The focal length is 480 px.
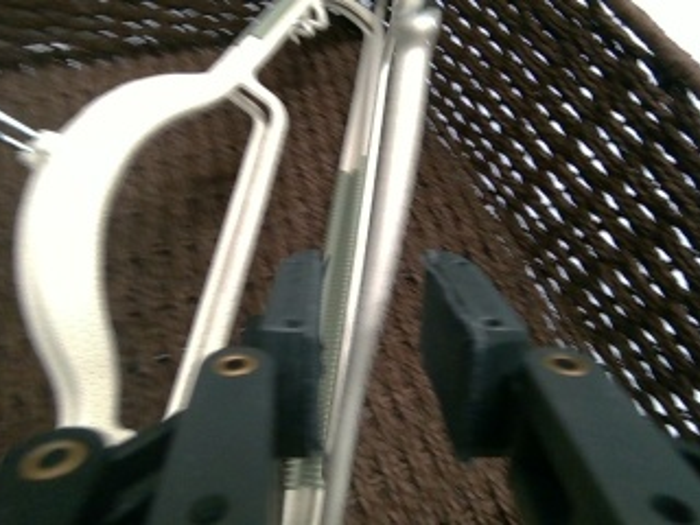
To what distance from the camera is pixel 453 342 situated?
0.082 metres

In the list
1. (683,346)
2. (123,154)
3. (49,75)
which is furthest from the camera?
(49,75)

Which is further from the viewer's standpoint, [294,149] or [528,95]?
[294,149]

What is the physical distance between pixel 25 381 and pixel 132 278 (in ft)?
0.190

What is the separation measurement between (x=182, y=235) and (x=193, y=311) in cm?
4.0

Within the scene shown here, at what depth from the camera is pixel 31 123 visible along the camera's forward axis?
231 millimetres

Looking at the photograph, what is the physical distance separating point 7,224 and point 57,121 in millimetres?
63

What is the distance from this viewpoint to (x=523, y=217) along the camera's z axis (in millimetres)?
249

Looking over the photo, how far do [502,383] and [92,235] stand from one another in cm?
13.0

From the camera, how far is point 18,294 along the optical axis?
194mm

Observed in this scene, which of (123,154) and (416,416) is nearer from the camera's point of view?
(123,154)

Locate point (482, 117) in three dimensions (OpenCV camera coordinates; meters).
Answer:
(0.070, -0.078, 0.257)

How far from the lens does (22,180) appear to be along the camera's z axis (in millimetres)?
217

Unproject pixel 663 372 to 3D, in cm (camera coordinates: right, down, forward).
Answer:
(12.8, 4.5, 20.0)

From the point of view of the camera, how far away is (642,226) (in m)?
0.192

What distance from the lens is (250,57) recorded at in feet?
0.707

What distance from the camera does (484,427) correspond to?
0.077m
